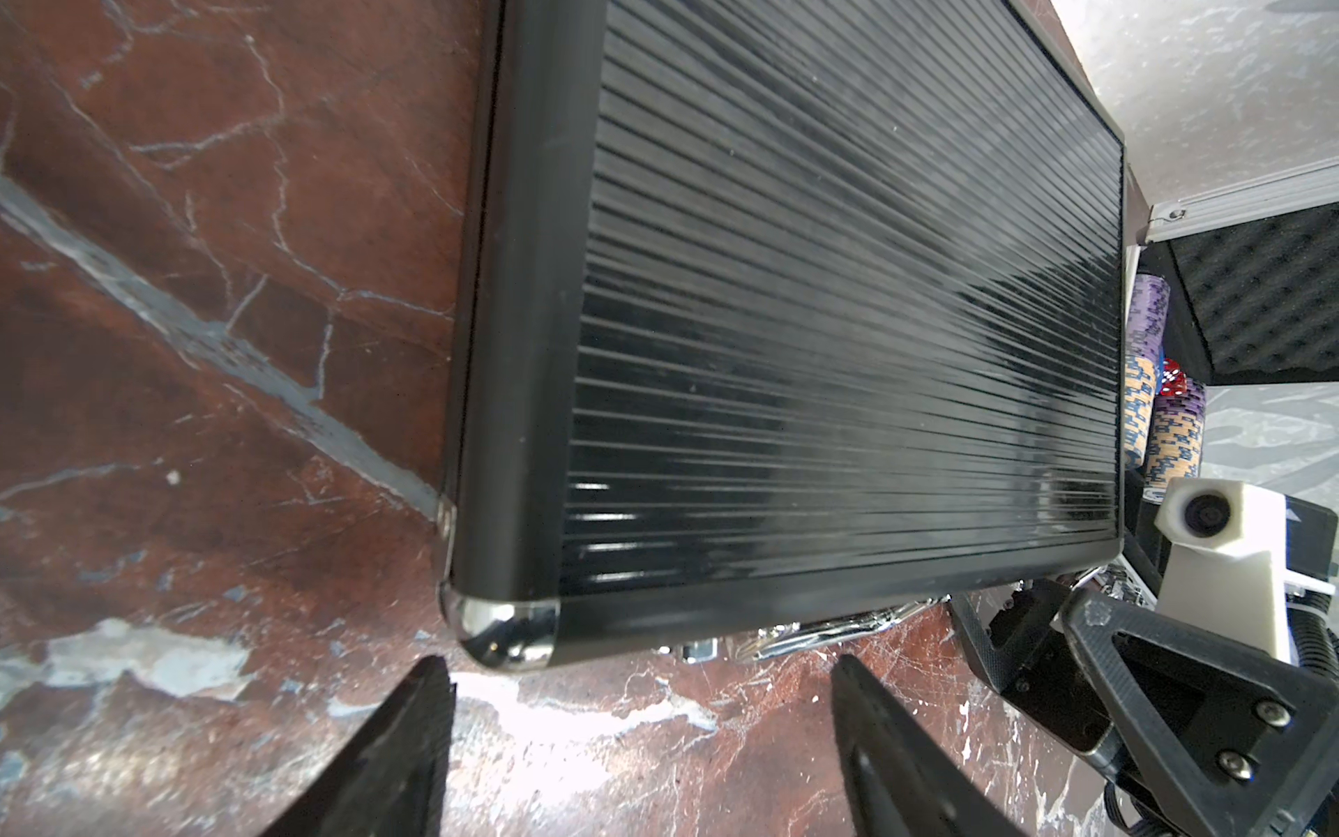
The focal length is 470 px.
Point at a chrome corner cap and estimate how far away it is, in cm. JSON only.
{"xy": [504, 632], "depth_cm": 7.4}
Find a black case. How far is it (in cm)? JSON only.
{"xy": [788, 367], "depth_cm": 11.0}
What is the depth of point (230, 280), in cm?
10.4
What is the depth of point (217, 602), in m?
0.10
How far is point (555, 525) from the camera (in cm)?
7.7
